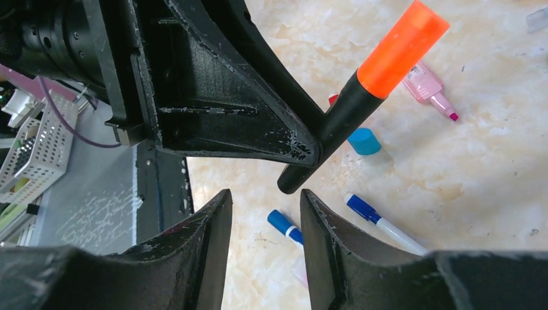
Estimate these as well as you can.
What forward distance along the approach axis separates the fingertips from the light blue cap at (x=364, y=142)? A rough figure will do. approx. 4 inches
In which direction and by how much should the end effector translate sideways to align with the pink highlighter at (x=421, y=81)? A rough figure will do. right 6 inches
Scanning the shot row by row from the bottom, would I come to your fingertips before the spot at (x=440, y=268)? no
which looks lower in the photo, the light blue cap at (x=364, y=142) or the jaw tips the jaw tips
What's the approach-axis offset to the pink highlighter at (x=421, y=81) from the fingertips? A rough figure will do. approx. 6 inches
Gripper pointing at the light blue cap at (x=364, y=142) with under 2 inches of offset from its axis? no
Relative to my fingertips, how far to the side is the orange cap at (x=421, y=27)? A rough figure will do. right 2 inches
